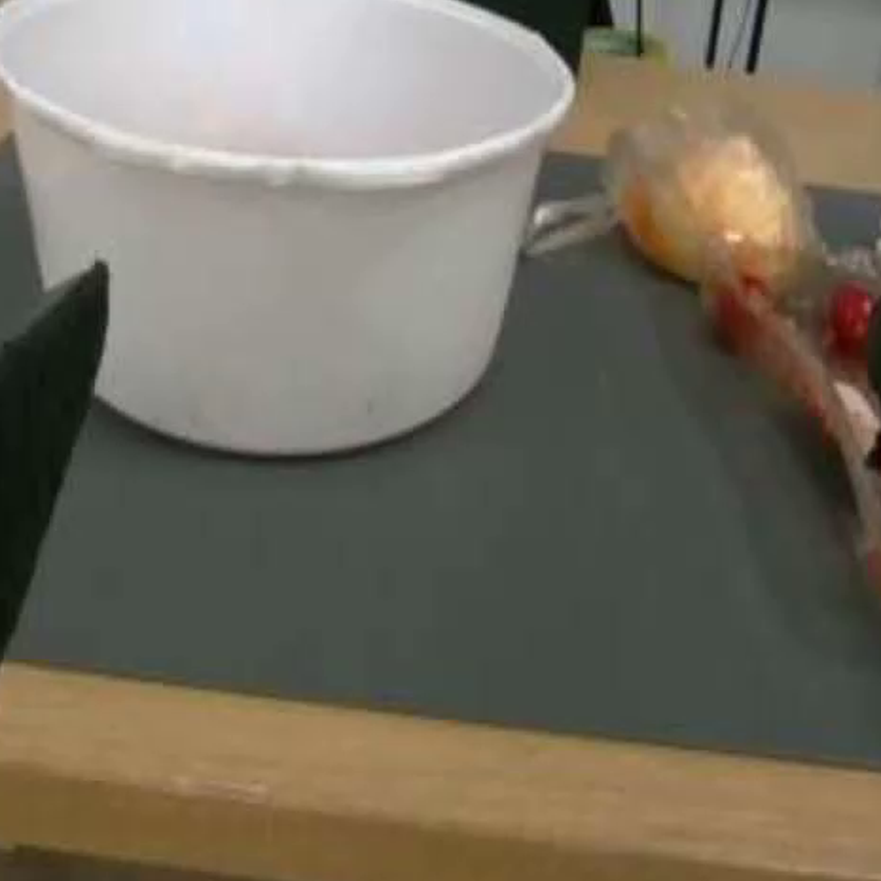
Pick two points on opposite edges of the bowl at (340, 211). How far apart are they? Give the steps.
Actual size ≈ 17.4 cm
Opposite edges: (29, 211), (529, 211)
Size in the image = 529 - 29 = 500 px
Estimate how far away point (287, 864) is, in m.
0.23
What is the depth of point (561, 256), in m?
0.47
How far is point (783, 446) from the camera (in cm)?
35.6
